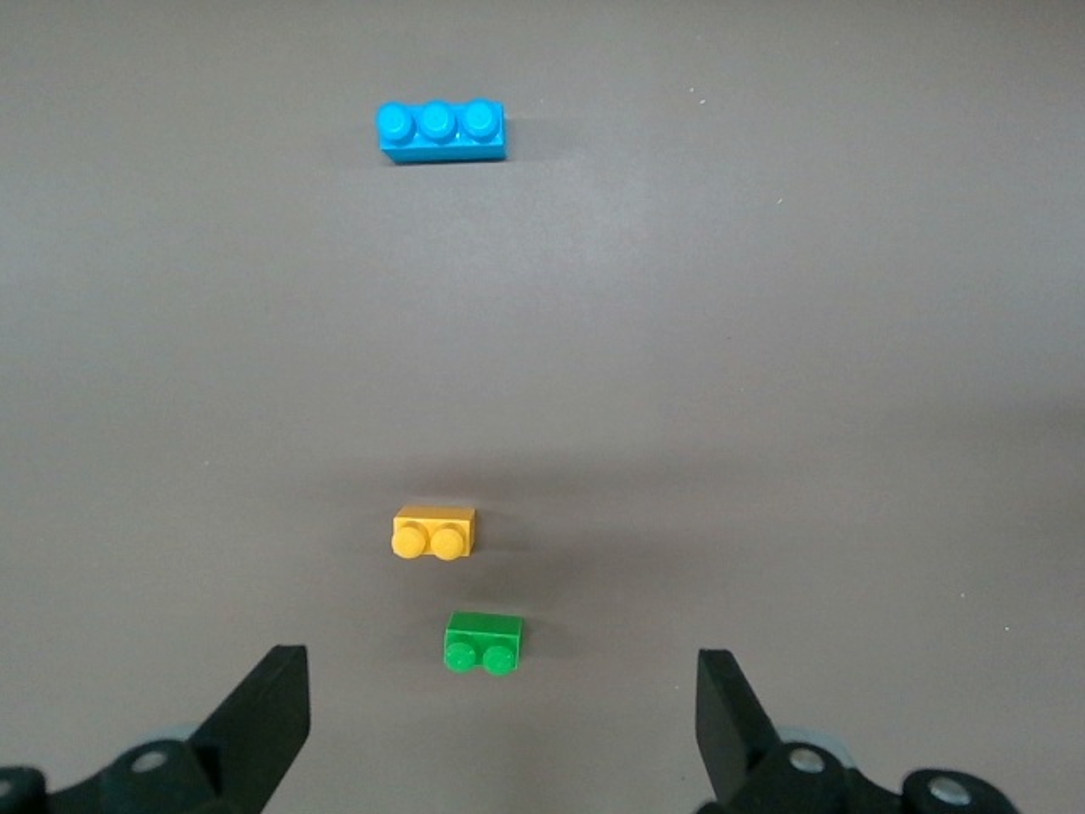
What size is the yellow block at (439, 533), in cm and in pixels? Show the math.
True span ~ 6.3 cm
Endpoints: (394, 531), (474, 535)
Apparent span = sqrt((474 - 394)**2 + (535 - 531)**2) = 80 px
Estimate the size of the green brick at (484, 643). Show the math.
True span ~ 6.2 cm
Endpoints: (444, 639), (518, 647)
Apparent span = sqrt((518 - 444)**2 + (647 - 639)**2) = 74 px
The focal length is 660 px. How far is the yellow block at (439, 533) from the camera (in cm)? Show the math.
Distance = focal length * true span / apparent span = 660 * 6.3 / 80 = 52.0 cm
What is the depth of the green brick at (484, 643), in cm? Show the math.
Distance = focal length * true span / apparent span = 660 * 6.2 / 74 = 55.3 cm
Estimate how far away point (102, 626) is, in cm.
59.0
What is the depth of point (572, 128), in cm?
53.1
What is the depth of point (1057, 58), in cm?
52.3
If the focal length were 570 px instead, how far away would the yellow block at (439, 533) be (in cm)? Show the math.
Distance = focal length * true span / apparent span = 570 * 6.3 / 80 = 44.9 cm
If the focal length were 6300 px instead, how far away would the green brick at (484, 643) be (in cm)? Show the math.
Distance = focal length * true span / apparent span = 6300 * 6.2 / 74 = 527.8 cm
